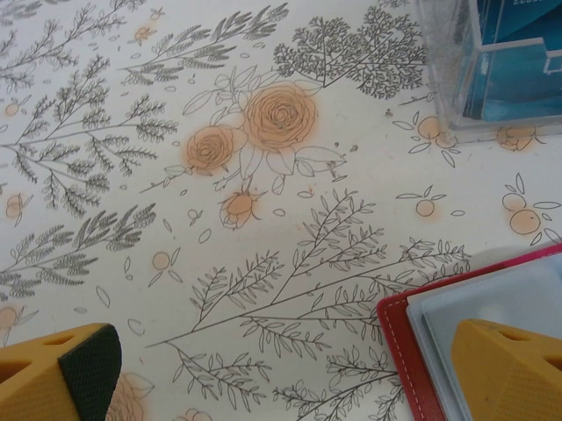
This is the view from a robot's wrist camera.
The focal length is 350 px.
(1) Compute the depth of the spot at (360, 275) in camera coordinates. Answer in inches.
Solution: about 6 inches
(2) the depth at the spot at (255, 314)? Answer in inches.
Solution: about 6 inches
(3) Tell me how far into the scene the spot at (464, 126) sits, measured from the camera. Answer in inches.
Solution: about 6 inches
(4) Which lies at the greater depth: the spot at (178, 299) or the spot at (464, 54)?
Solution: the spot at (178, 299)
(5) Range to the spot at (154, 394)? Answer in inches.
Solution: about 6 inches
